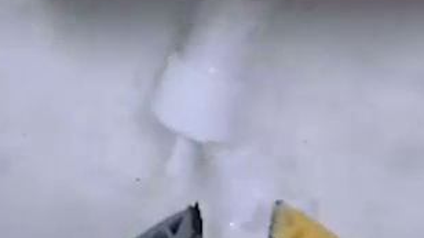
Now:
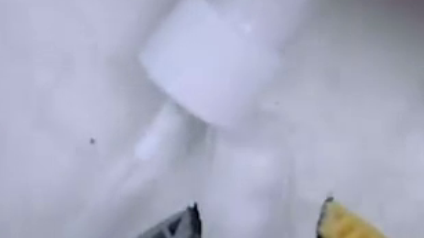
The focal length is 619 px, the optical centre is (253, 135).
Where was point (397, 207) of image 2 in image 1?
[383, 150]
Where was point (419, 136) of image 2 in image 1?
[377, 96]
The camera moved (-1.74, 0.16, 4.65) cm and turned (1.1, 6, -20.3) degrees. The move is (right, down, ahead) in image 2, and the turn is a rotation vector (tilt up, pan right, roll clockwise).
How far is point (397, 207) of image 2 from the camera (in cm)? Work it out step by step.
Match in image 1: (383, 150)
Lens distortion: small
Without the rotation = (383, 150) rotated by (-1.1, -6, 20.3) degrees = (303, 194)
Parallax in x = 303 − 397 = -94 px
Pixels from centre = 303 − 253 = 50 px
Depth = (focal length × move right − pixels from centre × move ahead) / parallax = (619 × (-1.74) − 50 × 4.65) / (-94) = (-1077.06 − 232.5) / (-94) = -1309.56 / (-94) = 13.9 cm
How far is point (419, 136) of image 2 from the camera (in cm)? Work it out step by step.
Match in image 1: (377, 96)
Lens distortion: small
Without the rotation = (377, 96) rotated by (-1.1, -6, 20.3) degrees = (316, 142)
Parallax in x = 316 − 419 = -103 px
Pixels from centre = 316 − 253 = 63 px
Depth = (focal length × move right − pixels from centre × move ahead) / parallax = (619 × (-1.74) − 63 × 4.65) / (-103) = (-1077.06 − 292.95) / (-103) = -1370.01 / (-103) = 13.3 cm
